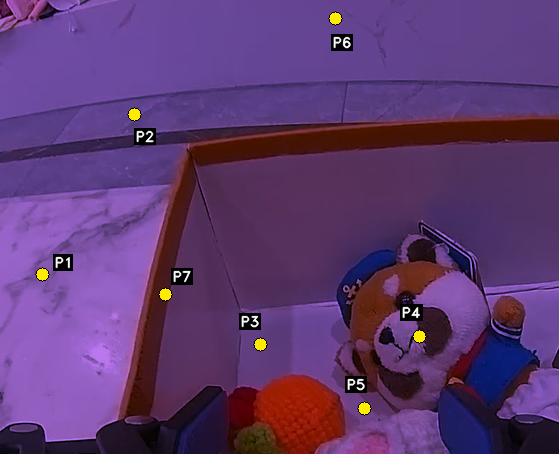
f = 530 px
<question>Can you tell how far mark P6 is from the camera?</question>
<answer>120.2 cm</answer>
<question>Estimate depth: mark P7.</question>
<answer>18.1 cm</answer>
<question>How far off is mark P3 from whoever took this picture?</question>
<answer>28.0 cm</answer>
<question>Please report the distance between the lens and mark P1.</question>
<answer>36.0 cm</answer>
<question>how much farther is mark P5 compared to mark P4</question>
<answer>3.8 cm</answer>
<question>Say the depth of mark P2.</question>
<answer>137.6 cm</answer>
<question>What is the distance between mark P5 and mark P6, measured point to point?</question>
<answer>113.1 cm</answer>
